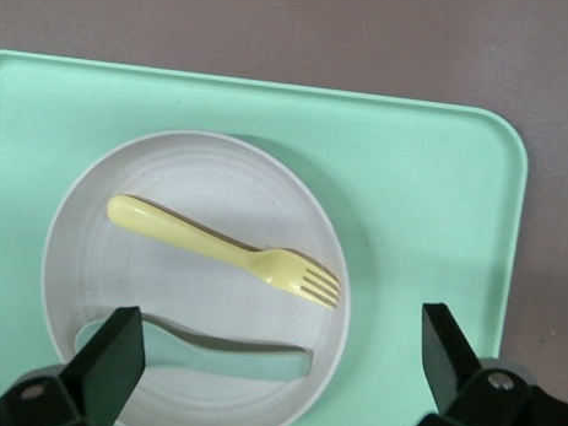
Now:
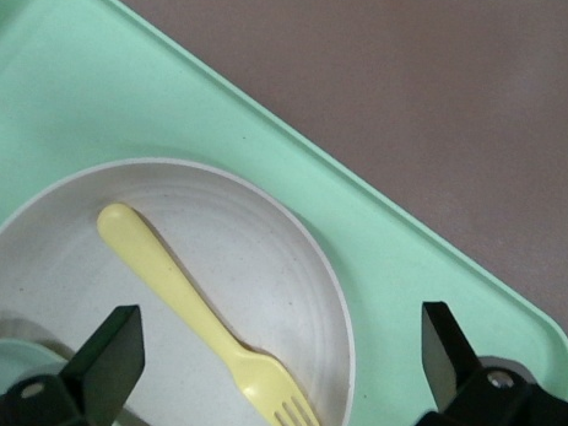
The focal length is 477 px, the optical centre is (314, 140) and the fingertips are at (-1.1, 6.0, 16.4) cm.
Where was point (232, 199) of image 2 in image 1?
[189, 149]
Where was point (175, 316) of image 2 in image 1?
[196, 255]
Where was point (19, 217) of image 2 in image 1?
[52, 239]
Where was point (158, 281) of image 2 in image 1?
[172, 237]
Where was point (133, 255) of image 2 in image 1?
[146, 227]
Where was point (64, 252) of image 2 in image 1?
[101, 249]
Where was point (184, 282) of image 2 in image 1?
[190, 228]
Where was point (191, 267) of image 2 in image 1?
[190, 214]
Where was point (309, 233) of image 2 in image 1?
[254, 146]
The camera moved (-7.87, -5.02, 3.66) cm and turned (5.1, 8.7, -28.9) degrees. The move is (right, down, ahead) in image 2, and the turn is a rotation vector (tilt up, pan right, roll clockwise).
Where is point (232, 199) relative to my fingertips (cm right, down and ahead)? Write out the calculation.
Same point in image 1: (189, 149)
Lens distortion: small
With the camera's turn undone = (189, 149) rotated by (-5.1, -8.7, 28.9) degrees = (112, 108)
Shift in x = 112 - 232 = -120 px
Pixels from centre = 112 - 314 = -202 px
Depth = (focal length * move right - pixels from centre * move ahead) / shift = (477 * (-7.87) - (-202) * 3.66) / (-120) = (-3753.99 - (-739.32)) / (-120) = -3014.67 / (-120) = 25.1 cm
Right of the camera = (x - centre x) * depth / focal length = (232 - 314) * 25.1 / 477 = -4.3 cm
Down from the camera = (y - centre y) * depth / focal length = (199 - 140) * 25.1 / 477 = 3.1 cm
Offset = (right, down, depth) - fingertips = (-4.3, 3.1, 25.1) - (-1.1, 6.0, 16.4) = (-3.2, -2.9, 8.7) cm
If I closed now, would that point be between the fingertips? no
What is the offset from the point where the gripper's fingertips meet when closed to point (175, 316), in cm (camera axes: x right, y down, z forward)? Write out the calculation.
Same point in image 1: (196, 255)
Lens distortion: small
With the camera's turn undone = (196, 255) rotated by (-5.1, -8.7, 28.9) degrees = (59, 211)
Shift in x = 59 - 175 = -116 px
Pixels from centre = 59 - 314 = -255 px
Depth = (focal length * move right - pixels from centre * move ahead) / shift = (477 * (-7.87) - (-255) * 3.66) / (-116) = (-3753.99 - (-933.3)) / (-116) = -2820.69 / (-116) = 24.3 cm
Right of the camera = (x - centre x) * depth / focal length = (175 - 314) * 24.3 / 477 = -7.1 cm
Down from the camera = (y - centre y) * depth / focal length = (316 - 140) * 24.3 / 477 = 9.0 cm
Offset = (right, down, depth) - fingertips = (-7.1, 9.0, 24.3) - (-1.1, 6.0, 16.4) = (-6.0, 3.0, 7.9) cm
If I closed now, would that point be between the fingertips? no
